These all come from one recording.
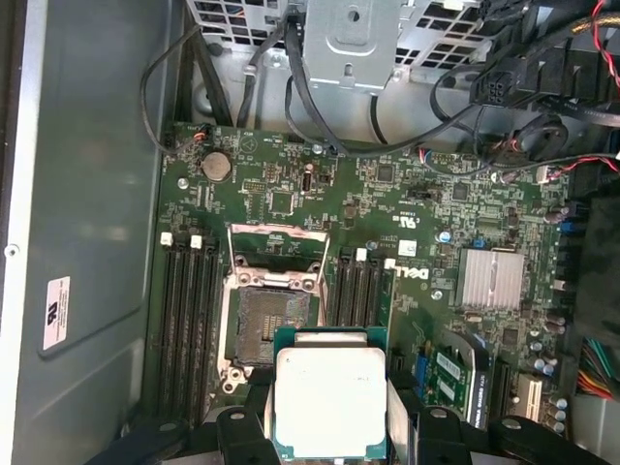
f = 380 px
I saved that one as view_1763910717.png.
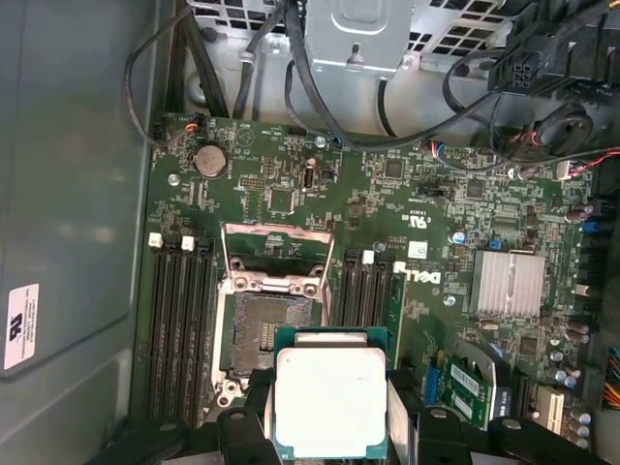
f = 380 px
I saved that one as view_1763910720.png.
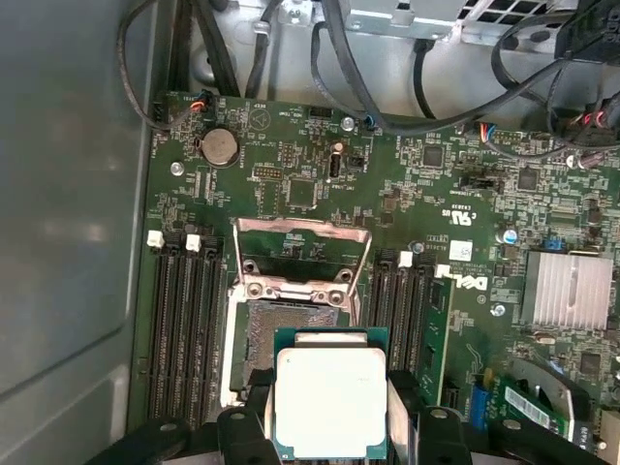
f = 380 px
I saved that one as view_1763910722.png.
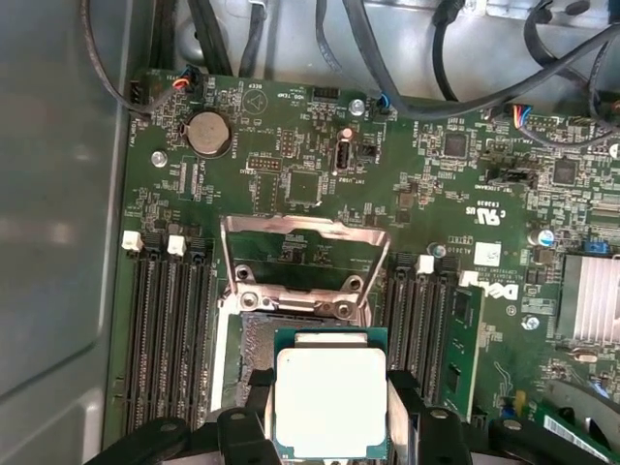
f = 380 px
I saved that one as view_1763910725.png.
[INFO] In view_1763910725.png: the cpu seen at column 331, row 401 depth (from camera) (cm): 14.3
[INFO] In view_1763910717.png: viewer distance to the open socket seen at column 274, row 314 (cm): 28.4
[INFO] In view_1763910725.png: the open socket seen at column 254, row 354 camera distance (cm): 19.1
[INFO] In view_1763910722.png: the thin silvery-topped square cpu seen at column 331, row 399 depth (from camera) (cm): 14.3
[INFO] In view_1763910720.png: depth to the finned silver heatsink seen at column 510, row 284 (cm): 26.2
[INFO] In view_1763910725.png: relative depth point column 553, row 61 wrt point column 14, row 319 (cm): 5.4
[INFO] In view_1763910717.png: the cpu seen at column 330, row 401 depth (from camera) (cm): 14.3
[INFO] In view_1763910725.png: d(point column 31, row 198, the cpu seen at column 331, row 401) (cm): 12.9
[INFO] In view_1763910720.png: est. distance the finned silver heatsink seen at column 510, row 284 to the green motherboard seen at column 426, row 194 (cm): 8.4
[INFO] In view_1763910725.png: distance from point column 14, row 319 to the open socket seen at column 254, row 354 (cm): 10.1
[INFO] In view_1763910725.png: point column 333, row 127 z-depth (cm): 19.4
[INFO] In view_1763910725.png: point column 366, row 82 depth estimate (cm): 20.6
